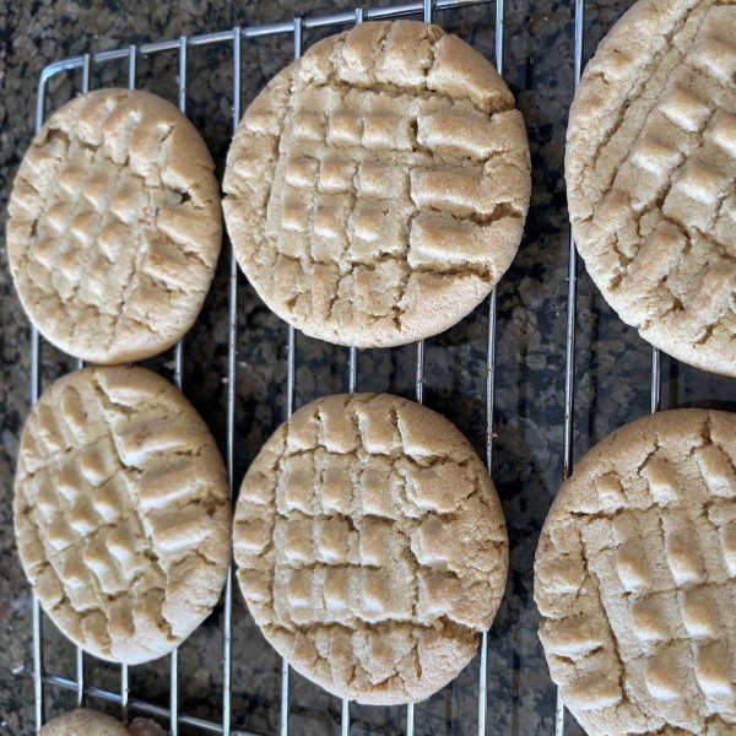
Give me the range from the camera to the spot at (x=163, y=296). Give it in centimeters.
About 24.5 centimetres
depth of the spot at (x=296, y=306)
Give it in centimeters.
About 23.2 centimetres
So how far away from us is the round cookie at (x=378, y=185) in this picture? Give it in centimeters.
About 22.6 centimetres
